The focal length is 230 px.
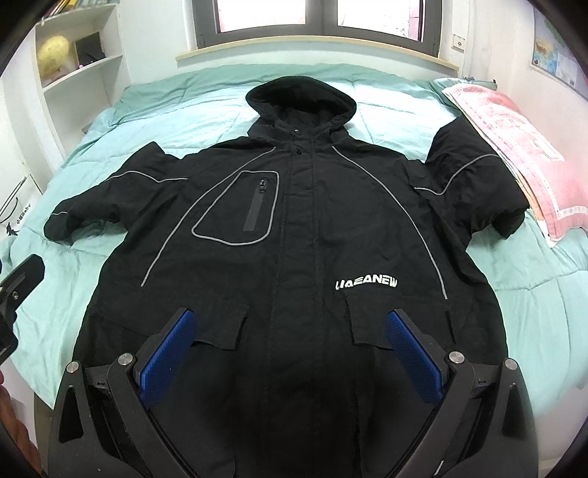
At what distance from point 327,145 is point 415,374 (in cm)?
42.8

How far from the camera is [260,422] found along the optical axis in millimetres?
146

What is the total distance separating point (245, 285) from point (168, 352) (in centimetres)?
16.1

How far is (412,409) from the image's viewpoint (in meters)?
0.140

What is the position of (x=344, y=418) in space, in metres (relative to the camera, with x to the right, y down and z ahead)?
(0.042, 0.142, 0.144)

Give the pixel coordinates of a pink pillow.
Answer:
(515,147)

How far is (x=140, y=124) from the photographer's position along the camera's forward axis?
0.638 m

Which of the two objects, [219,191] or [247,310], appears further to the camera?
[219,191]

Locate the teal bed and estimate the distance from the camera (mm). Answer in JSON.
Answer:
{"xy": [423, 99], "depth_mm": 685}

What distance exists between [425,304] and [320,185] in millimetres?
228

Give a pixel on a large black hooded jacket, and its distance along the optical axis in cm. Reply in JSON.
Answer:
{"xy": [305, 235], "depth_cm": 27.9}

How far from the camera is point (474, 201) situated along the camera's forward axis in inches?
9.40

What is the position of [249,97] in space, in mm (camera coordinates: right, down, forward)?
(-110, -368, 470)

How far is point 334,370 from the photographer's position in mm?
167

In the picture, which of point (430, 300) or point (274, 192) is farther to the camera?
point (274, 192)

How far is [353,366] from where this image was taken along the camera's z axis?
166 millimetres

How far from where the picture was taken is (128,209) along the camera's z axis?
0.270 meters

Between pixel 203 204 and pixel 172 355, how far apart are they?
0.281 meters

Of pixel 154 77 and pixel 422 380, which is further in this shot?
pixel 154 77

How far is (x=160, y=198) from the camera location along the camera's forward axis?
31.2 cm
